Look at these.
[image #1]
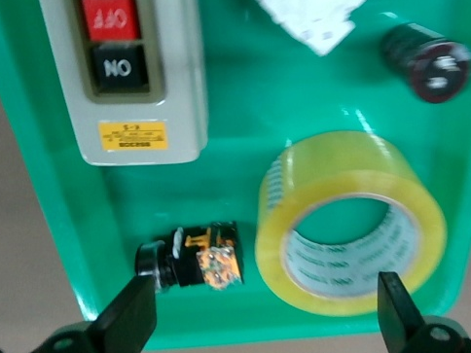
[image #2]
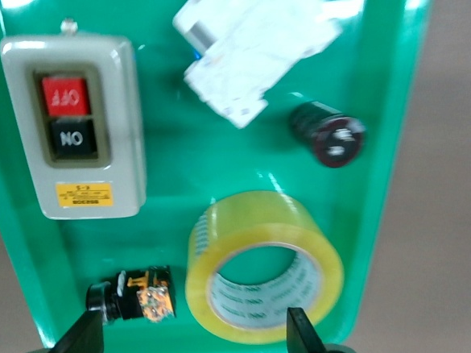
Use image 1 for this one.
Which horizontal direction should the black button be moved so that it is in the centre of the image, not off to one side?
Left
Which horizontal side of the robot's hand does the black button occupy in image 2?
Right
